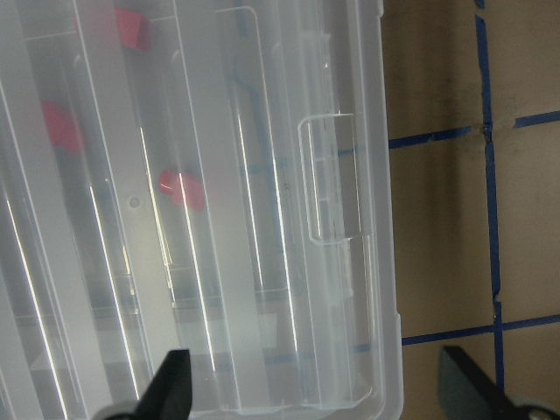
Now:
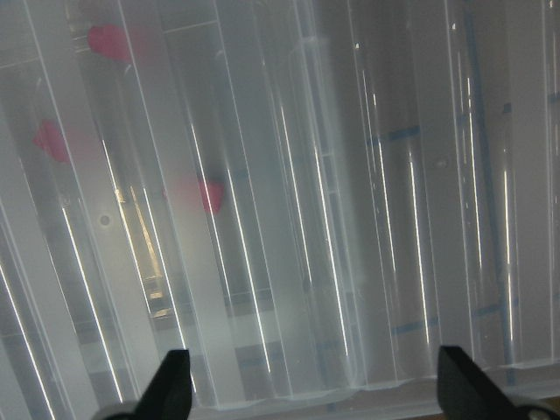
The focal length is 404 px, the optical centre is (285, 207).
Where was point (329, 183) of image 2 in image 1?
[320, 189]
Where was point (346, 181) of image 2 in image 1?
[338, 188]
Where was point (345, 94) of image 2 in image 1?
[342, 95]
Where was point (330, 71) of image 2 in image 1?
[328, 69]
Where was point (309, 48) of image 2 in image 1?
[307, 43]
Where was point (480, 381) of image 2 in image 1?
on the gripper
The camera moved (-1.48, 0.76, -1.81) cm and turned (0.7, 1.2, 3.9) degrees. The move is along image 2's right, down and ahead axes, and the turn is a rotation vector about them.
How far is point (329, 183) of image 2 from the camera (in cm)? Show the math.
Match in image 1: (320, 189)
Lens distortion: small
Corrected for the turn = (320, 189) rotated by (-0.7, -1.2, -3.9) degrees = (310, 192)
Disparity in x = 310 - 329 = -19 px
Pixels from centre = 310 - 285 = 25 px
Depth = (focal length * move right - pixels from centre * move ahead) / disparity = (404 * (-1.48) - 25 * (-1.81)) / (-19) = (-597.92 - (-45.25)) / (-19) = -552.67 / (-19) = 29.1 cm
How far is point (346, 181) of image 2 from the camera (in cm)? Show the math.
Match in image 1: (338, 188)
Lens distortion: small
Corrected for the turn = (338, 188) rotated by (-0.7, -1.2, -3.9) degrees = (328, 190)
Disparity in x = 328 - 346 = -18 px
Pixels from centre = 328 - 285 = 43 px
Depth = (focal length * move right - pixels from centre * move ahead) / disparity = (404 * (-1.48) - 43 * (-1.81)) / (-18) = (-597.92 - (-77.83)) / (-18) = -520.09 / (-18) = 28.9 cm
